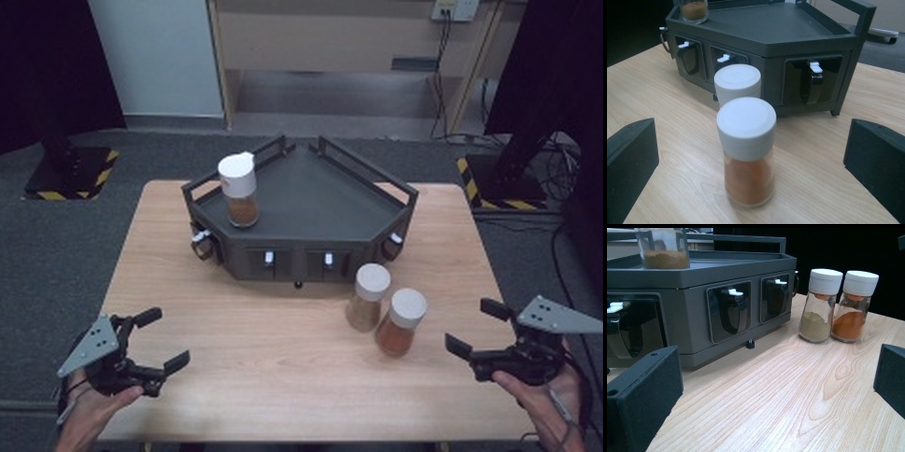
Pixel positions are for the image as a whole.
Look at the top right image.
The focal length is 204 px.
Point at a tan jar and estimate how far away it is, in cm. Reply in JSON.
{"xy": [737, 83], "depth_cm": 25.8}
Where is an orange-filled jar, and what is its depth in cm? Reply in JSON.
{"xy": [747, 151], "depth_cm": 20.4}
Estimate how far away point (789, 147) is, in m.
0.361
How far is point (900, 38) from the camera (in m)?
2.032
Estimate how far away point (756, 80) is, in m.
0.259
